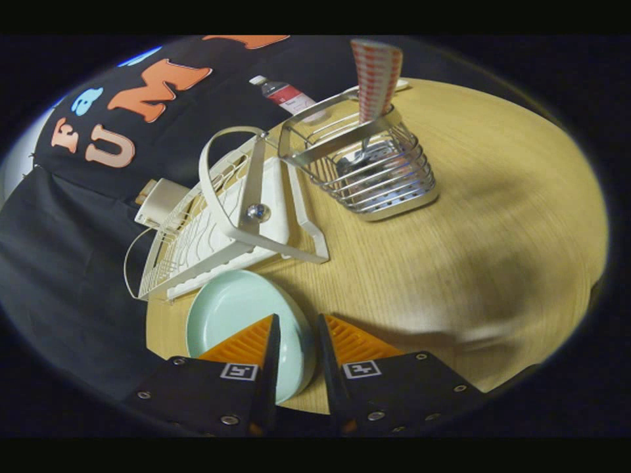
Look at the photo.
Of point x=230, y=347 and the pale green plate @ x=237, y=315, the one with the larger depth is the pale green plate @ x=237, y=315.
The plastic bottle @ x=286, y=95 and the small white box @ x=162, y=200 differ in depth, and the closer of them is the plastic bottle.
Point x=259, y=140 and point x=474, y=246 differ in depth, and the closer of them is point x=474, y=246.
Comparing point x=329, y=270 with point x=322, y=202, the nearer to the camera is point x=329, y=270.
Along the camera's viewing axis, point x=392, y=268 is 18.6 cm out.
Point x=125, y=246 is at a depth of 77.6 cm.
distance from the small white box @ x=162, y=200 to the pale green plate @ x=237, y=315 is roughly 53.2 cm
